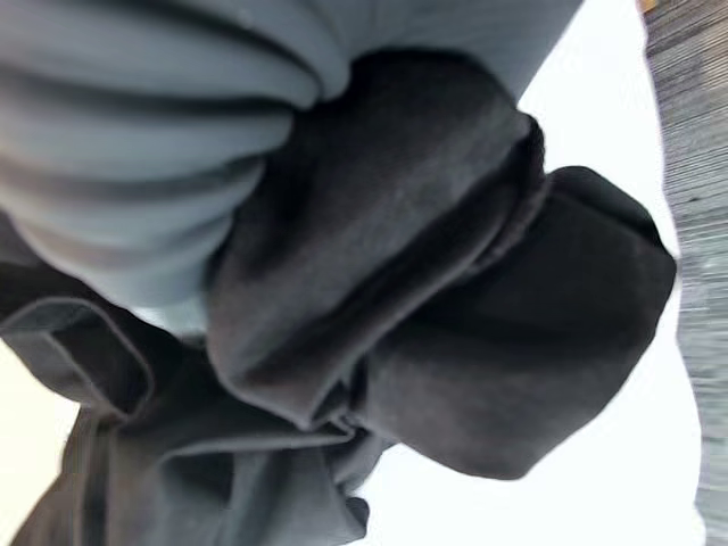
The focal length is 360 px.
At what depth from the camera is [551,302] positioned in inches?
2.81

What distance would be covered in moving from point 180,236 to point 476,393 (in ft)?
0.204

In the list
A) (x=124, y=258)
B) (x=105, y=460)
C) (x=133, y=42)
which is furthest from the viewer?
(x=105, y=460)

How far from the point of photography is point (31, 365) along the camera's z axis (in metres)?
0.096

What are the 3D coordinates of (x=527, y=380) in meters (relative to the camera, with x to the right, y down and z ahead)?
(0.034, 0.017, 0.068)

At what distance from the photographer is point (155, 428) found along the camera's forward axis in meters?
0.081

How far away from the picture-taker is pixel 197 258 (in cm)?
6.8

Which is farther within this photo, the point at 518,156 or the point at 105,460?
the point at 105,460

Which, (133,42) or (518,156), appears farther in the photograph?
(518,156)

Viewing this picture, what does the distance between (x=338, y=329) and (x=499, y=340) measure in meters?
0.031

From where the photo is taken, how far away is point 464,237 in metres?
0.067

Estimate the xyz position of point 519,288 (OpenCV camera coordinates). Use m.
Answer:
(0.035, 0.000, 0.073)

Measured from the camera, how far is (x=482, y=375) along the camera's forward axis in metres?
0.069

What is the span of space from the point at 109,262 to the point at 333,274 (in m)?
0.039

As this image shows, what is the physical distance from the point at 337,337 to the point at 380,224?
2.3cm

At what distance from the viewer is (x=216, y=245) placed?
6.8 centimetres

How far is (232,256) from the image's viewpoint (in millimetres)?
67

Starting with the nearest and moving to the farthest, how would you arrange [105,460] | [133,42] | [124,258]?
[133,42]
[124,258]
[105,460]

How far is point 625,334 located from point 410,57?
63mm

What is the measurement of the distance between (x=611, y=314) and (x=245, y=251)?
0.231 feet

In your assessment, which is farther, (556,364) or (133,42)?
(556,364)

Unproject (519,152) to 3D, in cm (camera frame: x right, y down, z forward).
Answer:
(3.3, -2.6, 6.9)

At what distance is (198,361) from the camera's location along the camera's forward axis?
89 millimetres
